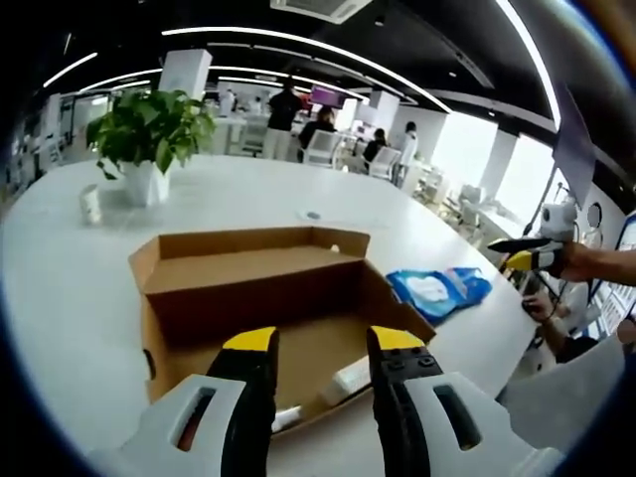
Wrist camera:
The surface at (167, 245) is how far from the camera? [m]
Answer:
about 0.266 meters
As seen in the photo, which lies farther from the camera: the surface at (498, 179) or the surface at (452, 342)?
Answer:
the surface at (498, 179)
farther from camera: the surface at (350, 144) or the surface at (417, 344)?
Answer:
the surface at (350, 144)
